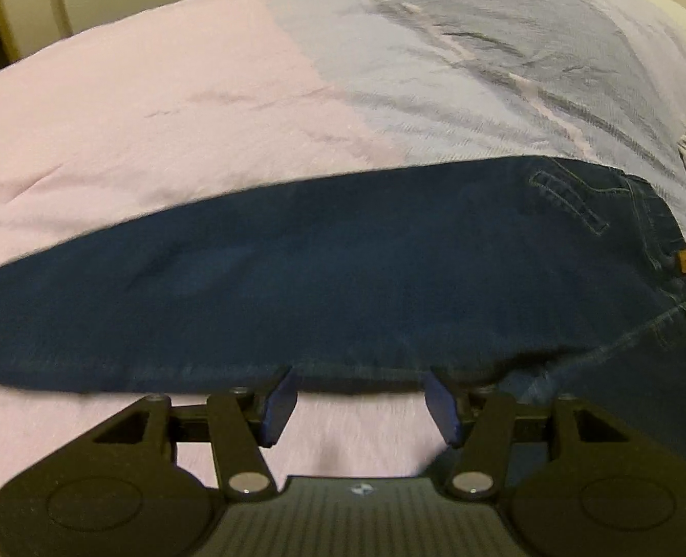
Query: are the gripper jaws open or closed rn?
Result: open
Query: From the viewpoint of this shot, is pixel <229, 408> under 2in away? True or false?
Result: False.
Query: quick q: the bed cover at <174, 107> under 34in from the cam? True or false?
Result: True.
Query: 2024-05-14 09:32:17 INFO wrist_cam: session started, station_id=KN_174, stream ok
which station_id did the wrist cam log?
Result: The station_id is KN_174.
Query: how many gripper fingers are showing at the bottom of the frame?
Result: There are two gripper fingers.
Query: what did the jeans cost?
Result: can't tell from the photo
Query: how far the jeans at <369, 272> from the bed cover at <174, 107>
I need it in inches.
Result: 12.4
